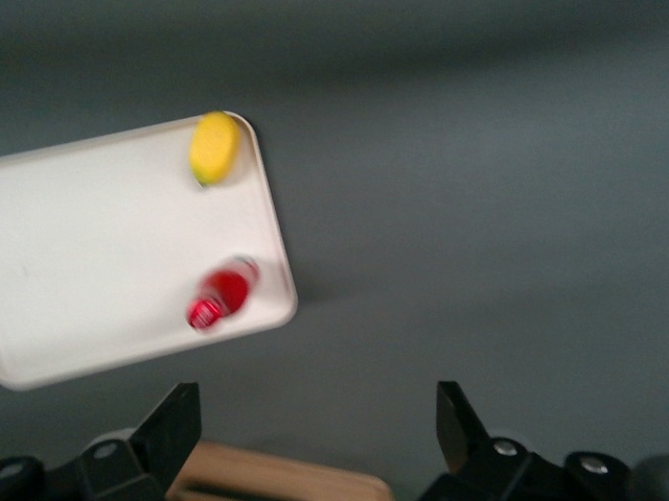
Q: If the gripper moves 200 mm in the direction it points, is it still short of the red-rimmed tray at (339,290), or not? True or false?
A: There isn't a red-rimmed tray in this view.
